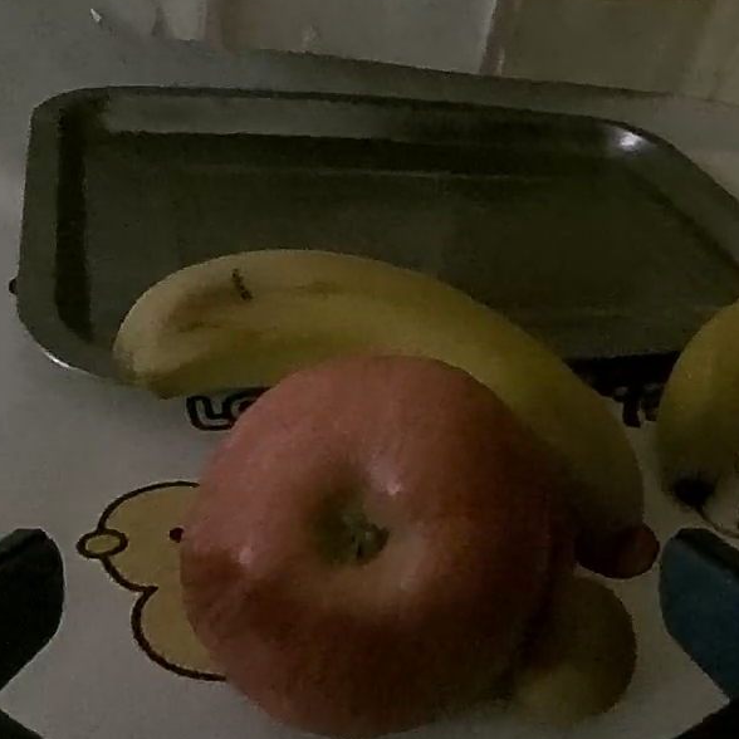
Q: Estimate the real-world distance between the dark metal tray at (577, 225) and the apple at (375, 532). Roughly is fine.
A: The distance of the dark metal tray at (577, 225) from the apple at (375, 532) is about 28 cm.
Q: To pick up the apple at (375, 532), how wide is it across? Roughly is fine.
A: The width across the apple at (375, 532) works out to 6 cm.
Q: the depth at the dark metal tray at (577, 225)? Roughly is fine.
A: The distance from the camera to the dark metal tray at (577, 225) is 40 cm.
